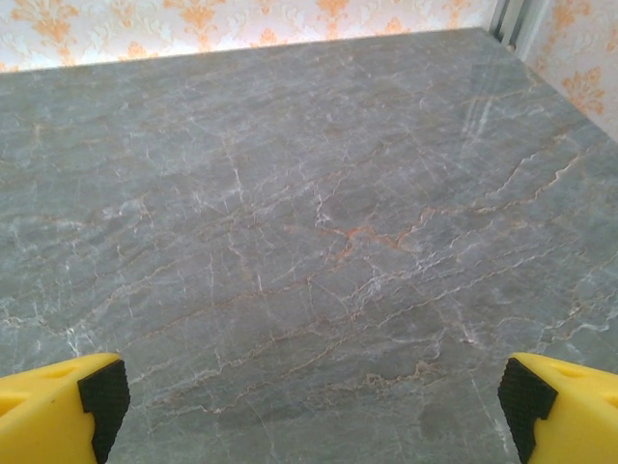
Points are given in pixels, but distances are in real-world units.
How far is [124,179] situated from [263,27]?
9.71 inches

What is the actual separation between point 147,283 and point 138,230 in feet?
0.134

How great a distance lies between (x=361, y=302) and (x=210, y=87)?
0.806ft

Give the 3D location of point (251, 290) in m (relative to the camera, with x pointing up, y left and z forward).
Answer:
(-0.032, 0.032, 0.196)

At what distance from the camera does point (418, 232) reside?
8.62 inches

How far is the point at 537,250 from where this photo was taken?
209 millimetres

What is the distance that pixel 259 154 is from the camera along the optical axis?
27.0 cm

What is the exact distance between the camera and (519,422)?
0.282ft

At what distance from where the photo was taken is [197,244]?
8.53 inches

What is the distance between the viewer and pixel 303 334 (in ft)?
0.586

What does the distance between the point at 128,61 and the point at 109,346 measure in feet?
1.005

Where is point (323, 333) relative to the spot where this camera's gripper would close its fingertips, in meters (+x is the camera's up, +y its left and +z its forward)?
(-0.015, -0.004, 0.086)

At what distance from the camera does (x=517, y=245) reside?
212mm

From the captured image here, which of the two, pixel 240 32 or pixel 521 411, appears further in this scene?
pixel 240 32

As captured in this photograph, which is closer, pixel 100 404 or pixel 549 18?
pixel 100 404

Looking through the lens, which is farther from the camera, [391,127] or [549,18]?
[549,18]

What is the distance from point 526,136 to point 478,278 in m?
0.144

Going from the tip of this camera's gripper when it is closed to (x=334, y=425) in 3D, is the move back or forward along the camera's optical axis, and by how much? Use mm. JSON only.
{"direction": "forward", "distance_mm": 59}

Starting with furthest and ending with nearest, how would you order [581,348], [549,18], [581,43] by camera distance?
[549,18] → [581,43] → [581,348]

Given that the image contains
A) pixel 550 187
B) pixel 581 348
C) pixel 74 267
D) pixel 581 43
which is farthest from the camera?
pixel 581 43

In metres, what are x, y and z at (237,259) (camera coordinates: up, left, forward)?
(-0.017, 0.042, 0.209)

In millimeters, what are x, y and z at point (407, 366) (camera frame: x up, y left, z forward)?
(-62, -42, 168)

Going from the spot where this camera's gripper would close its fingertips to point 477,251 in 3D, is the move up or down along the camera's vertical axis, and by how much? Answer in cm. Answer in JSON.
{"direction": "up", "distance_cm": 2.2}

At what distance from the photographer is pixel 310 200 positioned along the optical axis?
0.238 metres

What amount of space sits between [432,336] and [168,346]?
12.4 centimetres

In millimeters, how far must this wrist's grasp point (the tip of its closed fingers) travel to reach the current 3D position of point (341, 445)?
75

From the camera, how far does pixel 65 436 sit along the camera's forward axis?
0.235 feet
